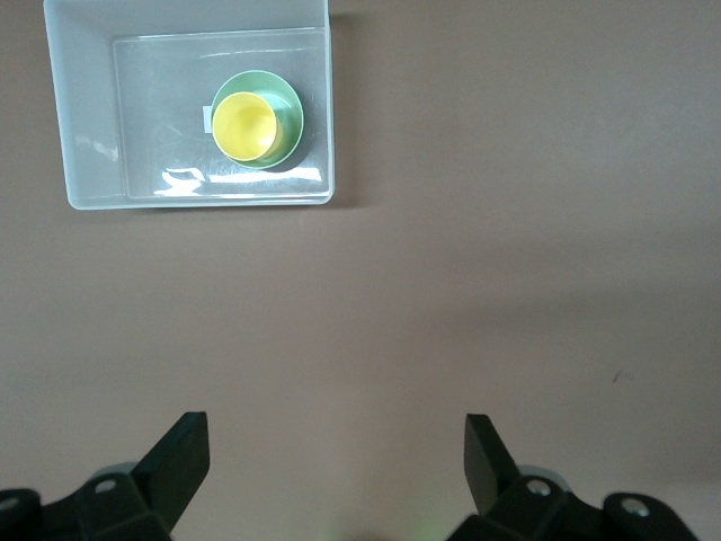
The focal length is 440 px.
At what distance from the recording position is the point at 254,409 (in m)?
0.653

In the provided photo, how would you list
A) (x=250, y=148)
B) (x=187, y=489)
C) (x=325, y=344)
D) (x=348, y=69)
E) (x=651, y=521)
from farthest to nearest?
(x=325, y=344) → (x=348, y=69) → (x=250, y=148) → (x=187, y=489) → (x=651, y=521)

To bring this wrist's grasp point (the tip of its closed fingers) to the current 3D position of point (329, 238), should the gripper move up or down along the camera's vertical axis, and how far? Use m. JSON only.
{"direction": "up", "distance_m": 0.114}

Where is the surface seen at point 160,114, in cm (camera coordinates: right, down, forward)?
(-27.8, -22.0, 59.3)

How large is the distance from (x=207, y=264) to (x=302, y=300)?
0.145m

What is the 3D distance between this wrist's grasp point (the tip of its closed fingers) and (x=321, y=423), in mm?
515

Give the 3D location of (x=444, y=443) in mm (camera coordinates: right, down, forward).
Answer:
(119, 250, 646)

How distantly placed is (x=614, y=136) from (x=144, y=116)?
0.631 m

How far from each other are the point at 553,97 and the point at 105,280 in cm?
67.3

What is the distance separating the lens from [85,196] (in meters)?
0.538

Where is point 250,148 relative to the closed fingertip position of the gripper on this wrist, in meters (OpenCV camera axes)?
(-0.126, -0.216, 0.361)

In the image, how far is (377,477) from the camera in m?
0.660

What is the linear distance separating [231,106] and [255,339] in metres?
0.318

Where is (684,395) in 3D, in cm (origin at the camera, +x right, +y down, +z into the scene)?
(45.7, 17.1, 61.7)

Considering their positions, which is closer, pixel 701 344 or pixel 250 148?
pixel 250 148

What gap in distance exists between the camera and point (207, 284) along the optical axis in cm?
62.7

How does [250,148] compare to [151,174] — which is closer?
[250,148]

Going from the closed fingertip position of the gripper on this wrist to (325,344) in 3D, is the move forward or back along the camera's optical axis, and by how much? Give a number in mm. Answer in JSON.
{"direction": "forward", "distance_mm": 468}

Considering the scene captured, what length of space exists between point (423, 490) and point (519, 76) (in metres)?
0.604

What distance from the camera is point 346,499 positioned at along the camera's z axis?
26.32 inches

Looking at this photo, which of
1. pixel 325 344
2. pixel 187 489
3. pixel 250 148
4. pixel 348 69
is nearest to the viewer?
pixel 187 489

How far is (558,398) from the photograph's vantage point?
0.626 meters

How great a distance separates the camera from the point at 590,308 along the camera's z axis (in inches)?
23.80

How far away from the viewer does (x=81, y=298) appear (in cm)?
63.9

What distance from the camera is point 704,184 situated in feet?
1.876

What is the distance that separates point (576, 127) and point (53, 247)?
749mm

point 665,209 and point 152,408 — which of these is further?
point 152,408
